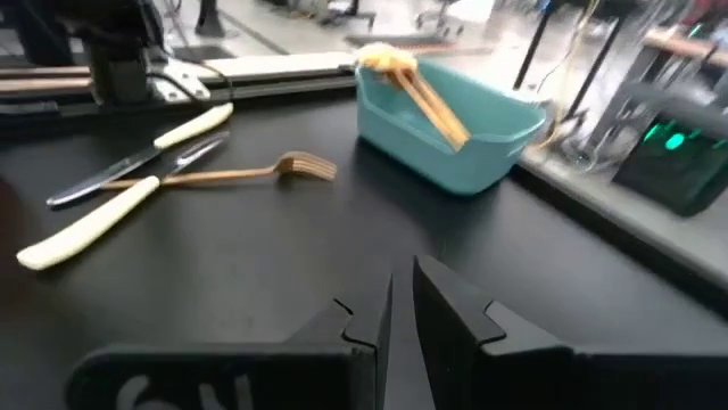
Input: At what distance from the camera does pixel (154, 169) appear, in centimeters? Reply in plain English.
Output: In this image, the depth of pixel (154, 169) is roughly 35.0 cm.
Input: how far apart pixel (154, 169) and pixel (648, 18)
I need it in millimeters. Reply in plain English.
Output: Pixel (154, 169) and pixel (648, 18) sit about 2952 mm from each other.
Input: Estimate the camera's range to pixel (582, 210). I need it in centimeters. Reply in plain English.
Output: From where the picture was taken, pixel (582, 210) is about 41.1 cm away.
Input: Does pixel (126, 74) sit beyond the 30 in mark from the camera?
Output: no
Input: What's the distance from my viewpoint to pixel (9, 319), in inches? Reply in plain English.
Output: In this image, the depth of pixel (9, 319) is roughly 8.6 in.
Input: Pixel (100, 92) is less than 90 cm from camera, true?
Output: yes
